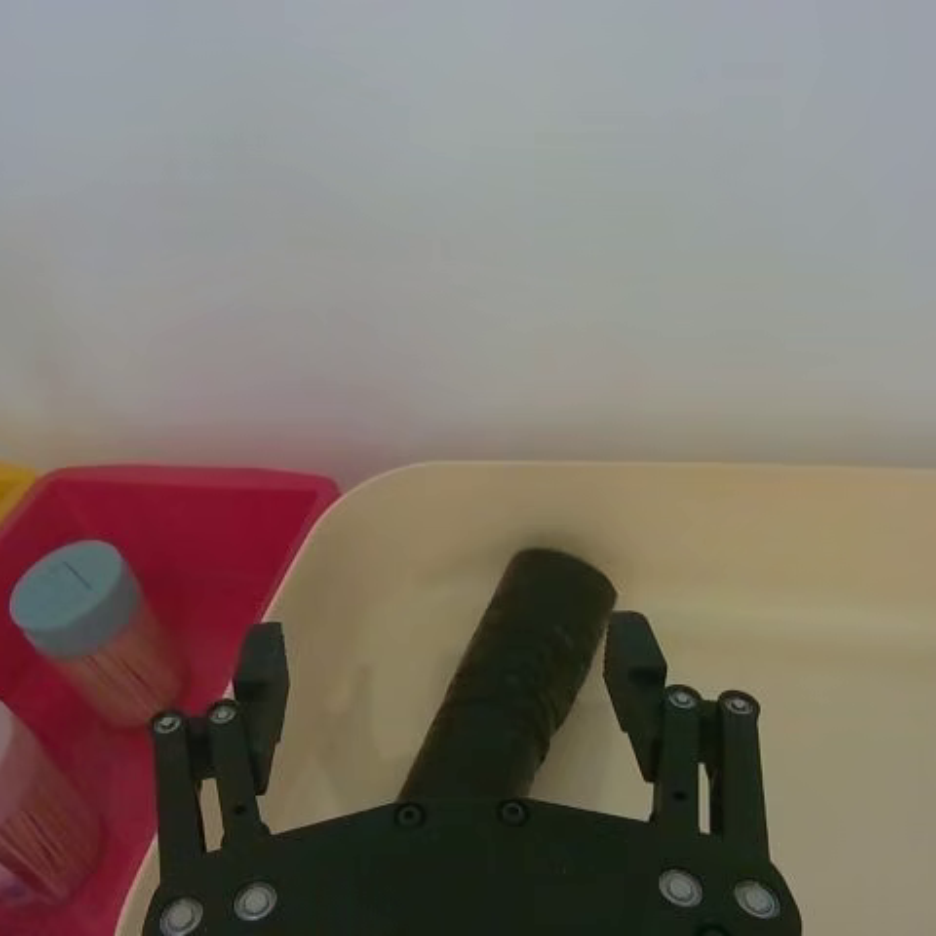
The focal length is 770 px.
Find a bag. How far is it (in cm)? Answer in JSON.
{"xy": [517, 673], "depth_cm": 29.5}
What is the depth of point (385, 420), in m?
0.417
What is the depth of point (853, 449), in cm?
34.2
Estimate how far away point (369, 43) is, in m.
0.290
